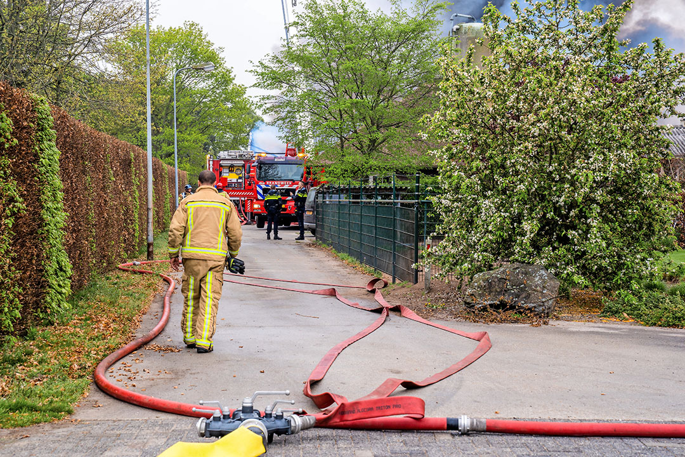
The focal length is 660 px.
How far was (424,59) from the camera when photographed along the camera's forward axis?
80.0ft

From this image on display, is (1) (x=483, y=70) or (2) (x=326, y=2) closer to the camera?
(1) (x=483, y=70)

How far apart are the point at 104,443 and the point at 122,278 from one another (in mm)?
8228

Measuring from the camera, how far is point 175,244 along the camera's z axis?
6848 millimetres

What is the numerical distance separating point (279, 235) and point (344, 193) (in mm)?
8839

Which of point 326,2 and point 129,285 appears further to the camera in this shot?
point 326,2

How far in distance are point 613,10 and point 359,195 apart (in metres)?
9.54

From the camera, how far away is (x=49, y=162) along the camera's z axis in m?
7.48

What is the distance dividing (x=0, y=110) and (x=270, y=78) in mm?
18919

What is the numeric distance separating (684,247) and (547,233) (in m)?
9.40

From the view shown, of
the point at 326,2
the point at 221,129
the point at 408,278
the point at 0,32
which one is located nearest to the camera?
the point at 408,278

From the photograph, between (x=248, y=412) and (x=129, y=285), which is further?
(x=129, y=285)

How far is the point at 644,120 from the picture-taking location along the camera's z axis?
9469 mm

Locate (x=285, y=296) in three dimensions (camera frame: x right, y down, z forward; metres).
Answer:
(-0.94, 1.12, 10.84)

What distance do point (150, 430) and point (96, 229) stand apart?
23.0 feet

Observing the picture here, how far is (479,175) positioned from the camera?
32.1 feet

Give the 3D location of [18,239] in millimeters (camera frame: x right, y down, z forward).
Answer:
(-3235, 111, 6590)

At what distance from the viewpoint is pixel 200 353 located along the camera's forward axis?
6.60 m

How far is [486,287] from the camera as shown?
8.84 meters

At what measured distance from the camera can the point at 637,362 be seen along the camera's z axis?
625cm

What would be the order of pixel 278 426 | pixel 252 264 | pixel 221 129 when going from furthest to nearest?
pixel 221 129 > pixel 252 264 > pixel 278 426

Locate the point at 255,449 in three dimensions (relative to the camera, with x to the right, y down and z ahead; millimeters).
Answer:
(-482, 1223, 3648)

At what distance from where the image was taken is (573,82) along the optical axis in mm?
9188
